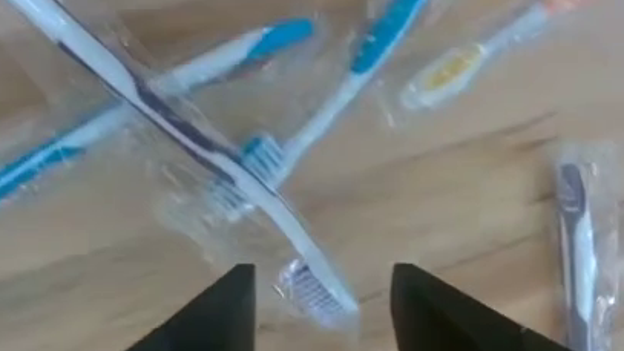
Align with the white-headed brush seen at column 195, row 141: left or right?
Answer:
Left
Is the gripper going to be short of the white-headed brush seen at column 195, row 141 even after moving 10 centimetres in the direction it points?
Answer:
Nope
